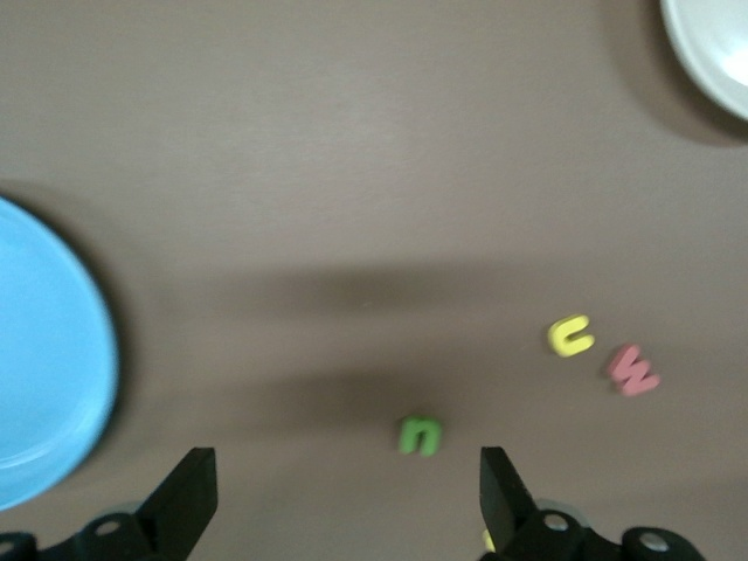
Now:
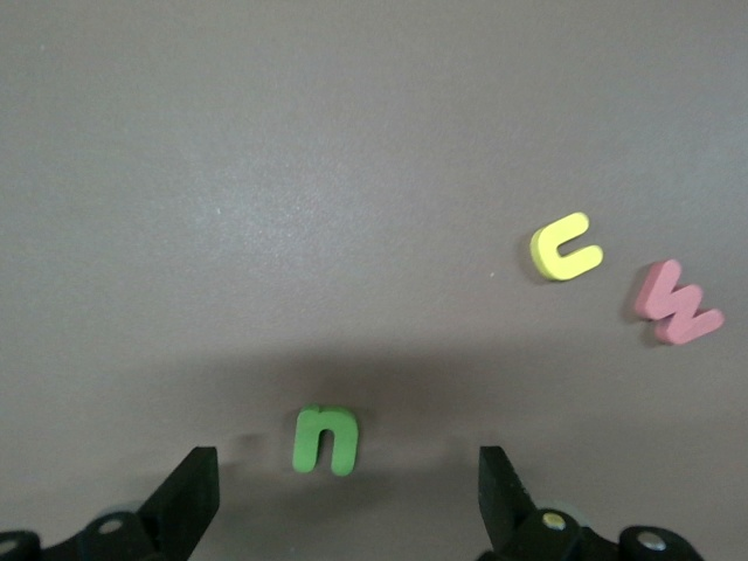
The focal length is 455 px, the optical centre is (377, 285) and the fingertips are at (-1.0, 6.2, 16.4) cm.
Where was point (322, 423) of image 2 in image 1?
[421, 427]
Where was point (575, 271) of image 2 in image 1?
[575, 351]
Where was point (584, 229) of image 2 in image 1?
[585, 325]
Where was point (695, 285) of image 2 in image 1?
[647, 360]
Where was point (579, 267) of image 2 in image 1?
[578, 348]
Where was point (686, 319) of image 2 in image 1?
[637, 380]
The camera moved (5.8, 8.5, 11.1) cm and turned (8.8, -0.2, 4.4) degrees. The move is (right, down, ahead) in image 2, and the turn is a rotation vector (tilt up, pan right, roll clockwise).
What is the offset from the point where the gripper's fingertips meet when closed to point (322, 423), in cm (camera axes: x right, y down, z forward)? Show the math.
In image 1: (421, 427)
Lens distortion: small
With the camera's turn undone = (421, 427) rotated by (-8.8, 0.2, -4.4) degrees = (440, 504)
Shift in x = 440 - 322 = 118 px
Pixels from centre = 440 - 377 = 63 px
Depth = (focal length · move right - pixels from centre · move ahead) / shift = (455 · 5.8 - 63 · 11.1) / 118 = (2639 - 699.3) / 118 = 1939.7 / 118 = 16.4 cm
Right of the camera = (x - centre x) · depth / focal length = (322 - 377) · 16.4 / 455 = -2.0 cm
Down from the camera = (y - centre y) · depth / focal length = (423 - 285) · 16.4 / 455 = 5.0 cm
Offset = (right, down, depth) - fingertips = (-2.0, 5.0, 16.4) - (-1.0, 6.2, 16.4) = (-1.0, -1.2, 0.0) cm
Would closing now pinch that exact spot? maybe
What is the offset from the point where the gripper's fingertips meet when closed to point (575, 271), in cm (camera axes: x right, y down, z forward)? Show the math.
In image 1: (575, 351)
Lens distortion: small
With the camera's turn undone = (575, 351) rotated by (-8.8, 0.2, -4.4) degrees = (591, 408)
Shift in y = 408 - 271 = 137 px
Pixels from centre = 408 - 285 = 123 px
Depth = (focal length · move down - pixels from centre · move ahead) / shift = (455 · 8.5 - 123 · 11.1) / 137 = (3867.5 - 1365.3) / 137 = 2502.2 / 137 = 18.3 cm
Right of the camera = (x - centre x) · depth / focal length = (575 - 377) · 18.3 / 455 = 8.0 cm
Down from the camera = (y - centre y) · depth / focal length = (271 - 285) · 18.3 / 455 = -0.6 cm
Offset = (right, down, depth) - fingertips = (8.0, -0.6, 18.3) - (-1.0, 6.2, 16.4) = (9.0, -6.8, 1.9) cm
Would closing now pinch that exact spot? no
